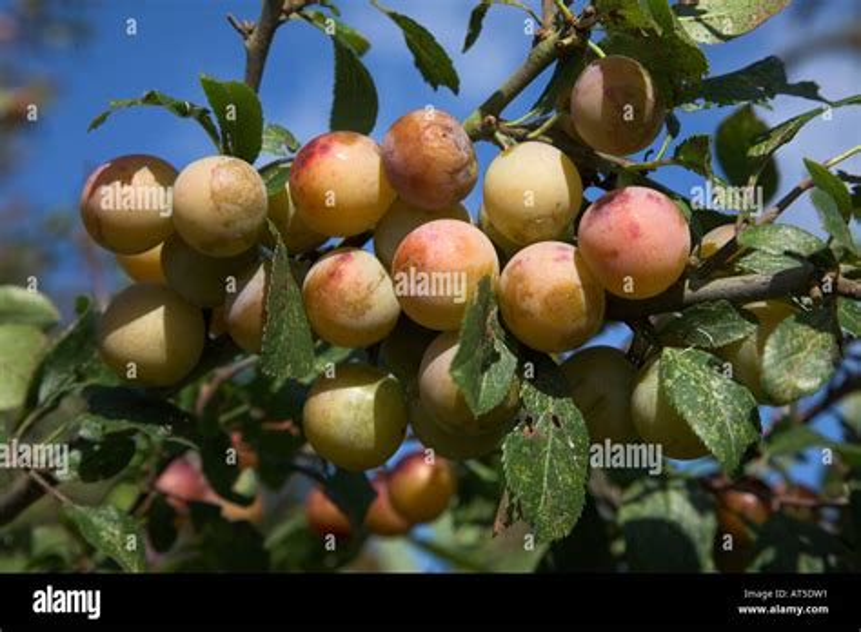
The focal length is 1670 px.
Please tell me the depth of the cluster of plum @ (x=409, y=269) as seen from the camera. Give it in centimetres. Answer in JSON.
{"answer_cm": 42.9}

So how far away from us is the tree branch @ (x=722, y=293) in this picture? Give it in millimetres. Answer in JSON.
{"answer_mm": 426}

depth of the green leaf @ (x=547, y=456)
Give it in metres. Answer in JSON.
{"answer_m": 0.425}

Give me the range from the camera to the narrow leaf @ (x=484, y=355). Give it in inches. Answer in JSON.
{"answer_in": 16.5}

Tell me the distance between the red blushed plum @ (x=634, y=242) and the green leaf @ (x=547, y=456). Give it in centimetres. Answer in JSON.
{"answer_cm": 5.9}

